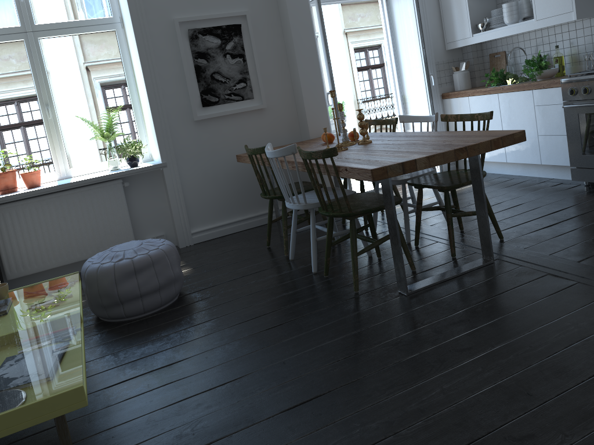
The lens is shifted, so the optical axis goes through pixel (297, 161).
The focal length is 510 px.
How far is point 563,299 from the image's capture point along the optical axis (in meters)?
2.33

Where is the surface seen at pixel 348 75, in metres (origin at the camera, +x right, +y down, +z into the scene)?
(1.47, -2.45, 14.45)

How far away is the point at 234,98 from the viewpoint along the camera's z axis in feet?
15.2

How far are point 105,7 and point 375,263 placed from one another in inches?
132

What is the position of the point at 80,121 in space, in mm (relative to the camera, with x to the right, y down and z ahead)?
(-1941, -362, 4589)

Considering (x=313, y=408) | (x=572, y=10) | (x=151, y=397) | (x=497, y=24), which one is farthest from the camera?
(x=497, y=24)

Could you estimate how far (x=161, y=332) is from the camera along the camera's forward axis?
2776 millimetres

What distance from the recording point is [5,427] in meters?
1.42

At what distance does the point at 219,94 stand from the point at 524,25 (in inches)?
111

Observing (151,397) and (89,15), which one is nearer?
(151,397)

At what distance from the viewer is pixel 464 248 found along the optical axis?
320 centimetres

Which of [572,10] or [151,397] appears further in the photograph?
[572,10]

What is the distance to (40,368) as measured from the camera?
8406 mm

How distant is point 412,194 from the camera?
13.0 ft

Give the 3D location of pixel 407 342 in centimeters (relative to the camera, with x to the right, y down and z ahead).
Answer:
(48, 78, 220)

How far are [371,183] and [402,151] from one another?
2897 mm

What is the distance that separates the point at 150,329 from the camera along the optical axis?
9.30 feet

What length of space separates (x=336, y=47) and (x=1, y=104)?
1090 cm

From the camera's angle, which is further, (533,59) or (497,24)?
(497,24)

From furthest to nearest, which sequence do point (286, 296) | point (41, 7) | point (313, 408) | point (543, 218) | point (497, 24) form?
point (497, 24)
point (41, 7)
point (543, 218)
point (286, 296)
point (313, 408)

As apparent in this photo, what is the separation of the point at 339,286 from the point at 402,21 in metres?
15.2

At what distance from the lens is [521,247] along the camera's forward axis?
10.0ft

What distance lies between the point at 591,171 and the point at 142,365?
352cm
